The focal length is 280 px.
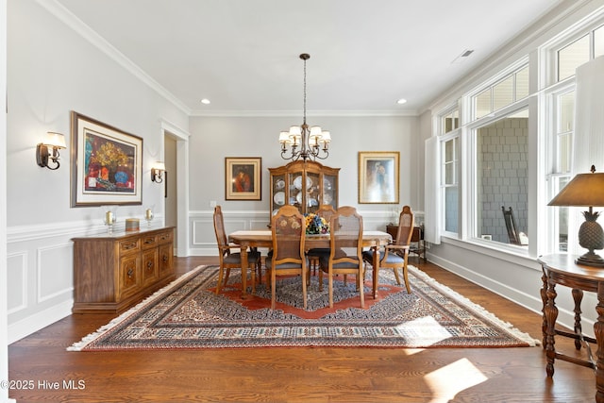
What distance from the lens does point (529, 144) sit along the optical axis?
9.50 feet

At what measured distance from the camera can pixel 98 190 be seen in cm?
311

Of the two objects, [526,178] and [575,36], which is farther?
[526,178]

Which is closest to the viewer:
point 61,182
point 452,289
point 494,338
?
point 494,338

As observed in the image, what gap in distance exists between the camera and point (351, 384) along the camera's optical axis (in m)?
1.71

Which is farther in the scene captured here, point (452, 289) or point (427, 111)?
point (427, 111)

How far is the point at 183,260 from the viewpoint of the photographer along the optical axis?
5102 millimetres

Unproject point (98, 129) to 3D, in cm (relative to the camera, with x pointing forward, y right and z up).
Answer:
(309, -228, 80)

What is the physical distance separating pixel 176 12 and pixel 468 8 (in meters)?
2.70

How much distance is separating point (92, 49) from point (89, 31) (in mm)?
191

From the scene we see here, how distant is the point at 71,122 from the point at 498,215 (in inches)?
198

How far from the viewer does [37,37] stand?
7.88ft

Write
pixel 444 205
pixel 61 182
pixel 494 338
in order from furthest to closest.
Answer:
pixel 444 205 → pixel 61 182 → pixel 494 338

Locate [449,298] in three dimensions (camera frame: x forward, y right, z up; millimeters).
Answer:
(3117, 1669, -1098)

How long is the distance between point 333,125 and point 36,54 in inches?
170

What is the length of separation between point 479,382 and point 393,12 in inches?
120

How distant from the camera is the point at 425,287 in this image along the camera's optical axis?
3.51 meters

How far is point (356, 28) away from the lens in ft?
9.30

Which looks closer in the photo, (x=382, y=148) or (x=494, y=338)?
(x=494, y=338)

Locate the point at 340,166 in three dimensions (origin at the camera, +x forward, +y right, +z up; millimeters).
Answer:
(5547, 769, 702)

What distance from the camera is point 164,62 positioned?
3.55 meters

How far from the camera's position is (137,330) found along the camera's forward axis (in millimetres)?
2373

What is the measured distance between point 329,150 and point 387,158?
1.16 metres
